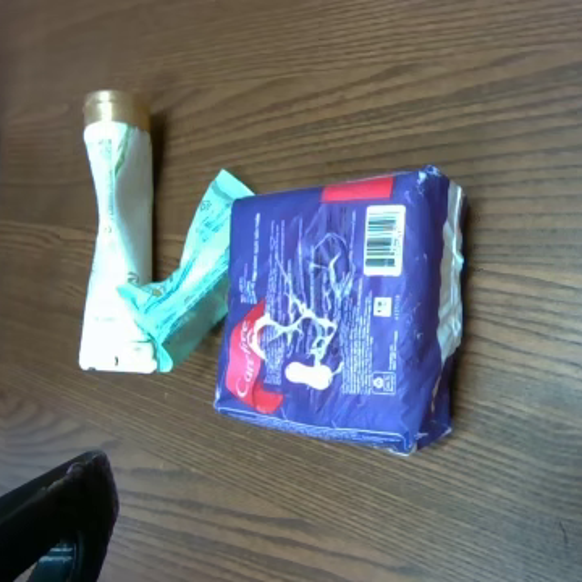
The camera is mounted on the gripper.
The purple pack is fixed in place; which horizontal direction should the green packet be shifted to reach it? -> right
For a robot that picked up the purple pack, which way would it carry it to reach the white tube, left or right in the frame? -> left
